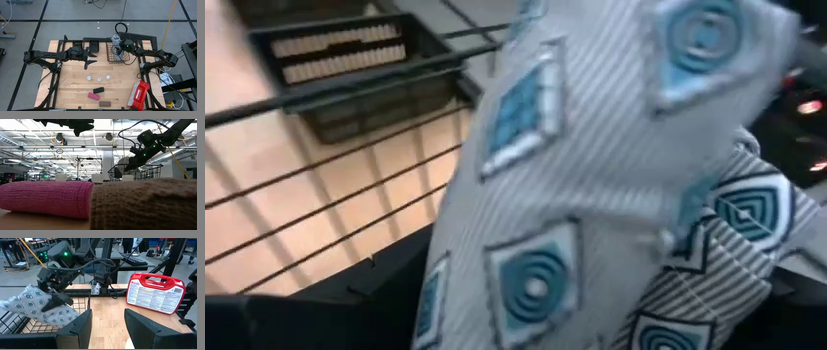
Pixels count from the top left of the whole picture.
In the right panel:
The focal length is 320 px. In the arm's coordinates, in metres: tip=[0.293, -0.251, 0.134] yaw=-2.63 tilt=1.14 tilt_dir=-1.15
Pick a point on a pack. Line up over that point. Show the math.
Pack: at (594, 175)
Spot straight below the gripper: (490, 348)
Offset right in the image ≈ -0.009 m (measured in the arm's xy plane; from this camera angle, the point appears right of the landing spot)
Offset up in the image ≈ -0.027 m (measured in the arm's xy plane; from this camera angle, the point appears above the landing spot)
Image right, in the arm's axes = (cos(yaw), sin(yaw)) = (cos(-2.63), sin(-2.63)) = (-0.872, -0.490)
Image up, in the arm's axes = (-sin(yaw), cos(yaw)) = (0.490, -0.872)
Move = offset right * image right + offset up * image up = -0.009 * (-0.872, -0.490) + (-0.027) * (0.490, -0.872) = (-0.005, 0.028) m
Target = tip + move = (0.293, -0.251) + (-0.005, 0.028) = (0.288, -0.223) m
Length of the move = sqrt((-0.005)^2 + 0.028^2) = 0.028 m
Lined up to begin with (within 0.02 m)? 0.028 >= 0.02, so no
